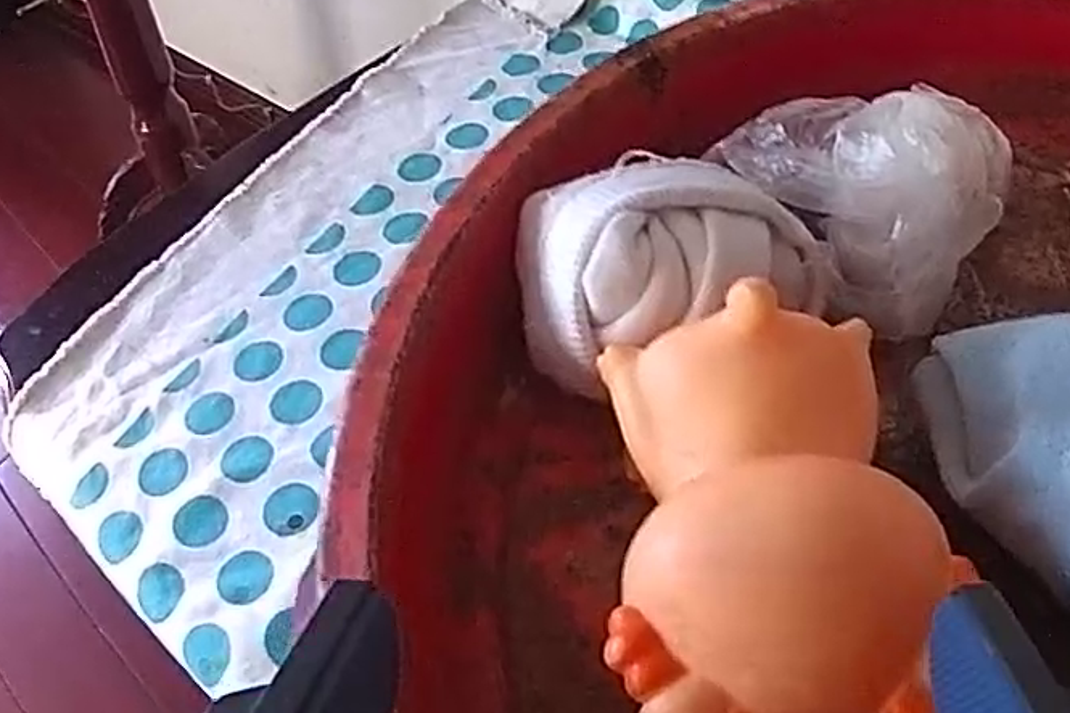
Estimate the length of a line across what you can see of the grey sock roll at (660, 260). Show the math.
True size ≈ 5.6 cm
Edge pixels: (521, 313), (790, 211)
Size in pixels = √((790 - 521)² + (313 - 211)²) = 288 px
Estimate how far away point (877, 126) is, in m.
0.199
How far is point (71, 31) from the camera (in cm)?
161.5
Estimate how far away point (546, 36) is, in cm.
60.0
